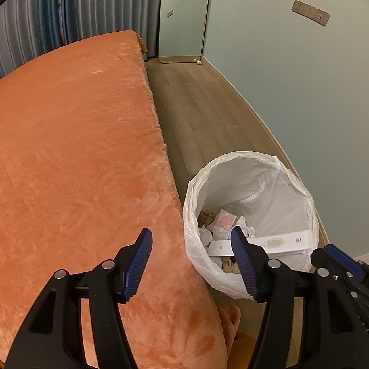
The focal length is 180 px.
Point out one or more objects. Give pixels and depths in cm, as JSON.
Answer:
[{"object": "wooden floor", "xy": [199, 94], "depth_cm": 127.6}, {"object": "waste bin", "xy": [311, 215], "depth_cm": 26.9}, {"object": "bed", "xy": [62, 170], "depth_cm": 28.4}]

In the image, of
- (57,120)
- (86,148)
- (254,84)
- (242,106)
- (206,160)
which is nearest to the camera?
(86,148)

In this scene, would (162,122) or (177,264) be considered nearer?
(177,264)

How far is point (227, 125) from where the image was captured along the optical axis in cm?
111.9

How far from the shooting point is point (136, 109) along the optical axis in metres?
0.387

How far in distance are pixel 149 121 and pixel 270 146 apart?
3.082 feet

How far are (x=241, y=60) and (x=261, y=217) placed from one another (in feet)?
4.158

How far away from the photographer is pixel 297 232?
0.274 meters

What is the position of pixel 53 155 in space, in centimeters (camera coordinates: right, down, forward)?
(-28.9, -6.5, 30.0)

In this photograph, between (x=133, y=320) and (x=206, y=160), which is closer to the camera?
(x=133, y=320)

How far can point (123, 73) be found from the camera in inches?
18.75

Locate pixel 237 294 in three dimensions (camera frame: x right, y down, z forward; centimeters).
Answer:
(6.8, 14.5, 18.8)

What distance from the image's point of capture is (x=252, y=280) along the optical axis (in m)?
0.074

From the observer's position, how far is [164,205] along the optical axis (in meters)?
0.279

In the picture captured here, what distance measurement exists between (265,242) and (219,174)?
16.2cm

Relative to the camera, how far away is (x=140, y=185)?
28.8 centimetres

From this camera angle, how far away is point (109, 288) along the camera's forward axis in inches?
2.47

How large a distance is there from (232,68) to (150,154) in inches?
53.44
